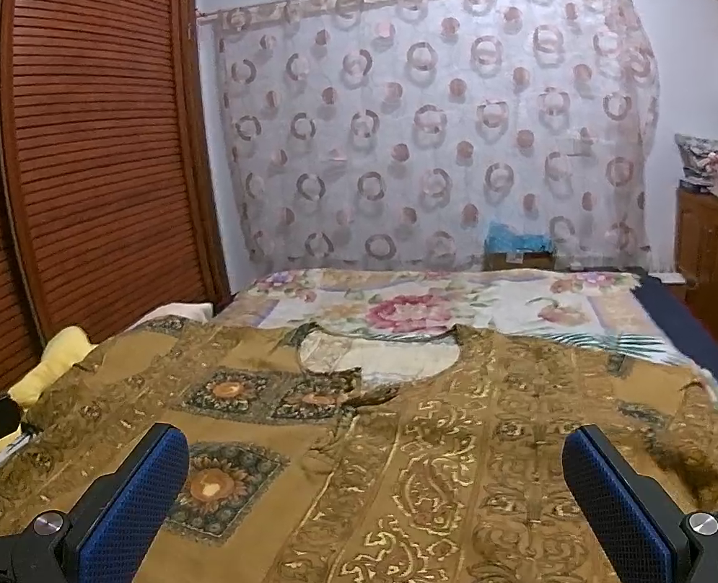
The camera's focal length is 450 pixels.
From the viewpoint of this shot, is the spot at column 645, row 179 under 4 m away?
Yep.
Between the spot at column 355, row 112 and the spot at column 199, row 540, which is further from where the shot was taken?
spot at column 355, row 112
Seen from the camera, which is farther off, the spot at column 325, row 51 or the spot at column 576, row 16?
spot at column 325, row 51
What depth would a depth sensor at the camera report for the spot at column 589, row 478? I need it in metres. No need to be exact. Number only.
0.1
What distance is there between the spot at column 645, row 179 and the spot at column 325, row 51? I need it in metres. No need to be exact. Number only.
1.7
